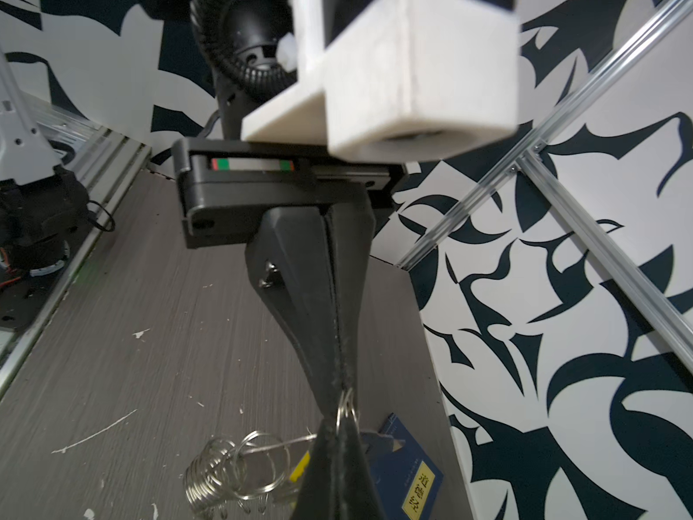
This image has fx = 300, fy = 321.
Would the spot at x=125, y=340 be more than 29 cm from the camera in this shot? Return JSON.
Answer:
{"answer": true}
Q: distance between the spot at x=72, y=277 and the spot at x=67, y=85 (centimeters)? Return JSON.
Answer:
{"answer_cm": 37.3}
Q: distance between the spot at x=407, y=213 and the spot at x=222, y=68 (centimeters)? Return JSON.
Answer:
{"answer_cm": 73.8}
